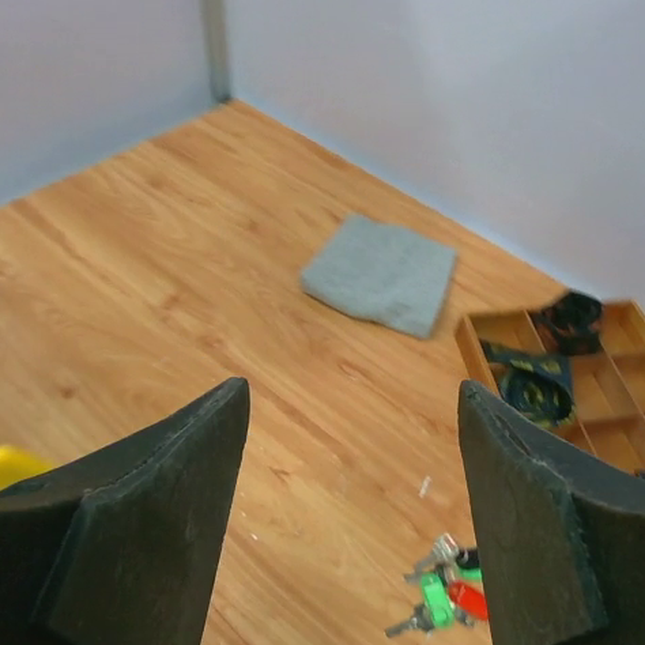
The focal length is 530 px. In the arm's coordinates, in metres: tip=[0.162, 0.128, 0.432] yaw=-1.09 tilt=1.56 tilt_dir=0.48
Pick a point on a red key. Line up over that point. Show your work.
Red key: pixel (464, 595)
Spot straight below the gripper: (304, 643)
Offset right in the picture ≈ 0.151 m
Offset up in the picture ≈ 0.043 m
Picture right, in the arm's axes = (cos(yaw), sin(yaw)) = (cos(-1.09), sin(-1.09)) = (0.462, -0.887)
Picture up, in the arm's axes = (-sin(yaw), cos(yaw)) = (0.887, 0.462)
Move = offset right · picture right + offset up · picture up = 0.151 · (0.462, -0.887) + 0.043 · (0.887, 0.462) = (0.108, -0.114) m
Target = tip + move = (0.162, 0.128) + (0.108, -0.114) = (0.270, 0.014) m
Distance to move = √(0.108² + (-0.114)²) = 0.157 m
Lined up already (within 0.02 m)? 0.157 ≥ 0.02, so no
